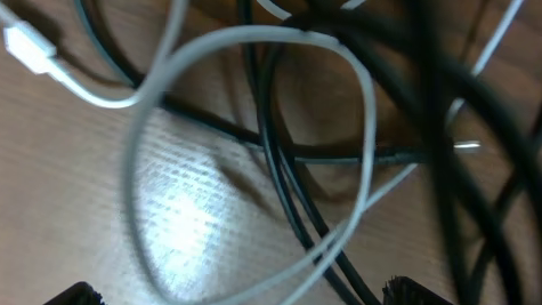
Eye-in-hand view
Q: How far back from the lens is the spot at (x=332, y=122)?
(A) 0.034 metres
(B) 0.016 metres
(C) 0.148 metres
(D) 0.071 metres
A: C
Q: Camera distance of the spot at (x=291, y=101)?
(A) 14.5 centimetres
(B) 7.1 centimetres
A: A
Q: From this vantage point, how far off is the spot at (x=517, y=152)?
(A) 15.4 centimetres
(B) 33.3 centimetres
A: A
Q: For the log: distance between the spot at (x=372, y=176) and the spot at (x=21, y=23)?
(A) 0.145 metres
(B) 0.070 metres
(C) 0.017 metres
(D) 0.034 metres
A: A
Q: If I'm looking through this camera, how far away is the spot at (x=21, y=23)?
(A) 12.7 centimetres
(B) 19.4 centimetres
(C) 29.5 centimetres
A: A
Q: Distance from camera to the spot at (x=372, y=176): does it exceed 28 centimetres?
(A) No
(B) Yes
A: A
